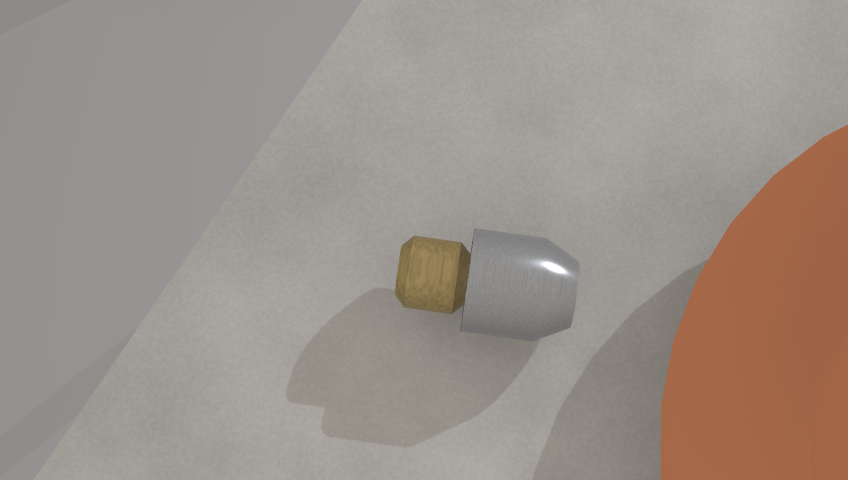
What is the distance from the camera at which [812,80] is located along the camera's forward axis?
30.6 cm

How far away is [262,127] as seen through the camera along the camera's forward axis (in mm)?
600

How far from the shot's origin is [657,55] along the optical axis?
0.307 metres

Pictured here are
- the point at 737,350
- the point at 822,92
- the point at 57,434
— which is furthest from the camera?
the point at 57,434

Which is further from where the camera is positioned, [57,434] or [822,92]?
[57,434]

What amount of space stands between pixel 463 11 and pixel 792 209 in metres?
0.082

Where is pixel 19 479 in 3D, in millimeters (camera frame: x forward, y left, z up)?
(571, 162, -96)

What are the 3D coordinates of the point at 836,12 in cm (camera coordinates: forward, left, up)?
(30.9, -9.0, 4.9)

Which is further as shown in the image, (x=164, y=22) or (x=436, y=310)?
(x=164, y=22)

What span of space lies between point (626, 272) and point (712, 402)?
0.115 ft

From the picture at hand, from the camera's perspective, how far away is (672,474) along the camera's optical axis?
0.271 meters

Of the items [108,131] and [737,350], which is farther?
[108,131]

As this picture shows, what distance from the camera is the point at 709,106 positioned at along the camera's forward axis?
30.5 cm

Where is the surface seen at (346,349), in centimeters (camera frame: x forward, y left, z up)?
(29.5, 1.6, -2.3)

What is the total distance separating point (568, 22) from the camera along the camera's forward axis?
1.012 feet

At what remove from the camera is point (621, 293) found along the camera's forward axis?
297 millimetres

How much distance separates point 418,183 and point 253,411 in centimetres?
5.9

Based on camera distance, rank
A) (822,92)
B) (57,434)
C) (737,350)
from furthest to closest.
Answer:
(57,434), (822,92), (737,350)

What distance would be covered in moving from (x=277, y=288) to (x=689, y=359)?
0.086m

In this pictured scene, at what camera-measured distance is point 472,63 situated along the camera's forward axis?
30.7 centimetres

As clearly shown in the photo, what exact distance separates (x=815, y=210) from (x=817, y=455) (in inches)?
1.94

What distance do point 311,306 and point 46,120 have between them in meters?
0.339

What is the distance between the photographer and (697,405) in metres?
0.276
